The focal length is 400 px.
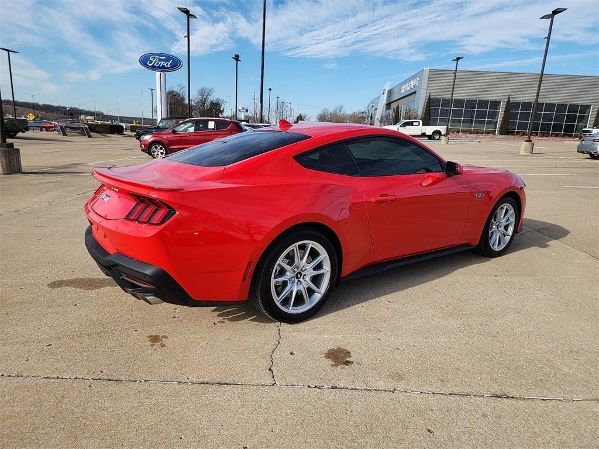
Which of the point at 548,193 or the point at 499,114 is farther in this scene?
the point at 499,114

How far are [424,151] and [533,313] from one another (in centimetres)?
171

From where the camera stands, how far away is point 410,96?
2485 inches

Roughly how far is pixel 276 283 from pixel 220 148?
1.28 metres

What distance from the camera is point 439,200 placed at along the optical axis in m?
3.79

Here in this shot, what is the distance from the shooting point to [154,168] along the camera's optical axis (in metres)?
3.16

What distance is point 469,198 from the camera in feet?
13.4

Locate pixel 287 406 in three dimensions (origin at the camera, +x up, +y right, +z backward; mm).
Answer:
(-976, -64, -2166)

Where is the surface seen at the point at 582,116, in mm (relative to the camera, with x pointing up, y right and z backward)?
(14449, 37661, -53656)

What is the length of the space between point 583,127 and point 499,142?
22.0 meters

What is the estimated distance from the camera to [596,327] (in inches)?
122

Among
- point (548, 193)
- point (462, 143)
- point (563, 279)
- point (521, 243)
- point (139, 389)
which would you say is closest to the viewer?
point (139, 389)

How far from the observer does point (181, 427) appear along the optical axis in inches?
78.3

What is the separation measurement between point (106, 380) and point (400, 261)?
2491 millimetres

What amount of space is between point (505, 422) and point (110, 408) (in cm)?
204

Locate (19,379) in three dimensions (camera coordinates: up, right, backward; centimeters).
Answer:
(-89, -160, -231)

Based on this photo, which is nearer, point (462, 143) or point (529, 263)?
point (529, 263)

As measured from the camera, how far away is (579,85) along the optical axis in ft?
174

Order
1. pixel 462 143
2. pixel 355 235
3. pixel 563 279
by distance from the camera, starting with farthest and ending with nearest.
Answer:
pixel 462 143
pixel 563 279
pixel 355 235

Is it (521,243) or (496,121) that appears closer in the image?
(521,243)

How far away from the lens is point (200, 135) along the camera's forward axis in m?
16.4

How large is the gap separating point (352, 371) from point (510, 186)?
320 centimetres

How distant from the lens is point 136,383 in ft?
7.56
